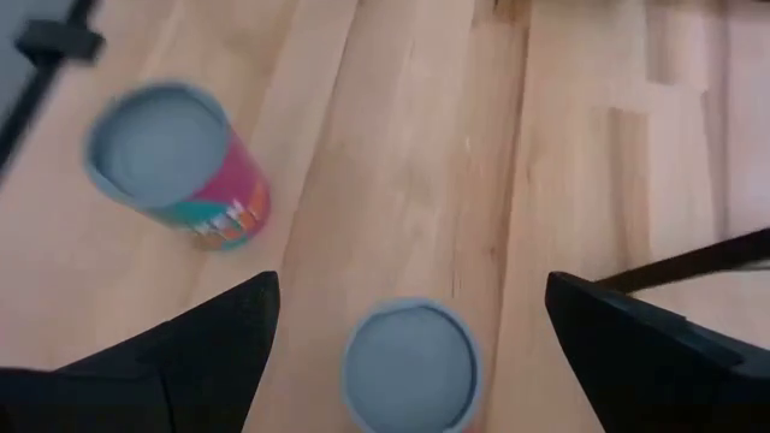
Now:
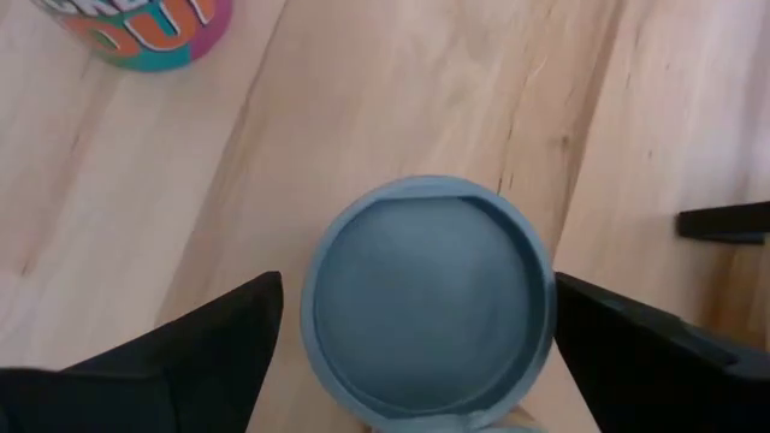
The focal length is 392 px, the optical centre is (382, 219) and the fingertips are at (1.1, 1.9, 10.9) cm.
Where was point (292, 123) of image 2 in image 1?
[314, 268]
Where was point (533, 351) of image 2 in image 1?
[470, 403]
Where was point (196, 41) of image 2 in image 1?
[252, 230]
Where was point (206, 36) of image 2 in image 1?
[257, 226]
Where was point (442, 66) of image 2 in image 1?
[403, 216]
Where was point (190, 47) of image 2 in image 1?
[248, 233]
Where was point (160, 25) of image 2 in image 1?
[233, 226]
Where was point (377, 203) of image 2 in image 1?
[373, 318]
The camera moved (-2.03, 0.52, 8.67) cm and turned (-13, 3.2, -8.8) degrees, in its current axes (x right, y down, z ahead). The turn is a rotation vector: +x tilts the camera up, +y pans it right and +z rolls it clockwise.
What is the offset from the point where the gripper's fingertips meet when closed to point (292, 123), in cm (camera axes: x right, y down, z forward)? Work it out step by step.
Same point in image 1: (314, 268)
Lens distortion: small
Corrected for the turn = (314, 268) rotated by (13, -3.2, 8.8) degrees = (291, 166)
Parallax in y = 166 - 123 = 43 px
Pixels from centre = 166 - 219 = -53 px
Depth = (focal length · move down - pixels from centre · move ahead) / parallax = (392 · 0.52 - (-53) · 8.67) / 43 = (203.84 - (-459.51)) / 43 = 663.35 / 43 = 15.4 cm
Right of the camera = (x - centre x) · depth / focal length = (292 - 382) · 15.4 / 392 = -3.5 cm
Down from the camera = (y - centre y) · depth / focal length = (123 - 219) · 15.4 / 392 = -3.8 cm
From the fingertips = (right, down, depth) - fingertips = (-3.5, -3.8, 15.4) - (1.1, 1.9, 10.9) = (-4.6, -5.7, 4.5) cm
Would the fingertips close on that exact spot? no
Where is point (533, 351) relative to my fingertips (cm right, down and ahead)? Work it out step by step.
Same point in image 1: (470, 403)
Lens distortion: small
Corrected for the turn = (470, 403) rotated by (13, -3.2, 8.8) degrees = (421, 311)
Parallax in x = 421 - 533 = -112 px
Pixels from centre = 421 - 382 = 39 px
Depth = (focal length · move right - pixels from centre · move ahead) / parallax = (392 · (-2.03) - 39 · 8.67) / (-112) = (-795.76 - 338.13) / (-112) = -1133.89 / (-112) = 10.1 cm
Right of the camera = (x - centre x) · depth / focal length = (533 - 382) · 10.1 / 392 = 3.9 cm
Down from the camera = (y - centre y) · depth / focal length = (351 - 219) · 10.1 / 392 = 3.4 cm
From the fingertips = (right, down, depth) - fingertips = (3.9, 3.4, 10.1) - (1.1, 1.9, 10.9) = (2.8, 1.5, -0.8) cm
Would the fingertips close on that exact spot? maybe
